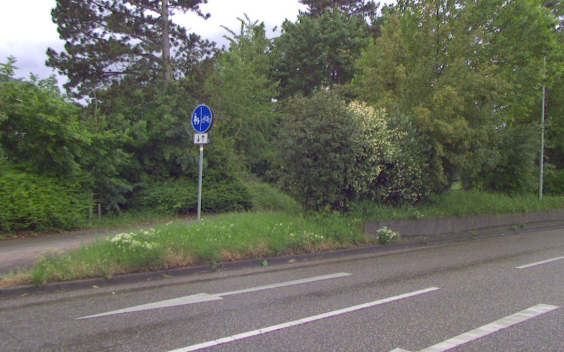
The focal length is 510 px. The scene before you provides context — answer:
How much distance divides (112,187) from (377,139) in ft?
29.8

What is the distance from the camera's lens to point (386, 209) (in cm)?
1368

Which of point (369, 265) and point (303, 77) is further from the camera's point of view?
point (303, 77)

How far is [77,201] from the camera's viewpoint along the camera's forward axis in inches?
583

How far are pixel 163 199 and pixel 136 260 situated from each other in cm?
1052

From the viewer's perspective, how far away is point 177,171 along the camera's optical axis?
67.1 feet

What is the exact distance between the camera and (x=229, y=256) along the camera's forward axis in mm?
9589

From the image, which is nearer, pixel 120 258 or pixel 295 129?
pixel 120 258

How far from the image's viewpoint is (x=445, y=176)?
15.5 metres

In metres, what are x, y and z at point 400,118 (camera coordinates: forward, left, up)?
(15.60, -3.55, 1.67)

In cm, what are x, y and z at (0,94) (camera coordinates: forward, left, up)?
(1352, 755, 211)

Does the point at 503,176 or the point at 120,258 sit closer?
the point at 120,258

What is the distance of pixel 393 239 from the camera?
1328 centimetres

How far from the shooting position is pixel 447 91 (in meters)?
15.1

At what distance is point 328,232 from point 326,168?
187 cm

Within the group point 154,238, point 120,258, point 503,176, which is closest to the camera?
point 120,258

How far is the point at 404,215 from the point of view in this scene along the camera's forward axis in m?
14.3

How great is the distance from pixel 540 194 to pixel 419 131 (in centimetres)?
1010

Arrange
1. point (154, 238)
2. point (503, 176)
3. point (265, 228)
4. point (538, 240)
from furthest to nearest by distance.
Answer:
1. point (503, 176)
2. point (538, 240)
3. point (265, 228)
4. point (154, 238)

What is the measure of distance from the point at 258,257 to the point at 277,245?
0.63 m

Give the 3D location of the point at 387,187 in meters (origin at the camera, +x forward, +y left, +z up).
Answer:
(15.17, -3.08, -0.33)

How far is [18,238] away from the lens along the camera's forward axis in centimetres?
1227

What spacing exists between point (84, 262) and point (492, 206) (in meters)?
14.5
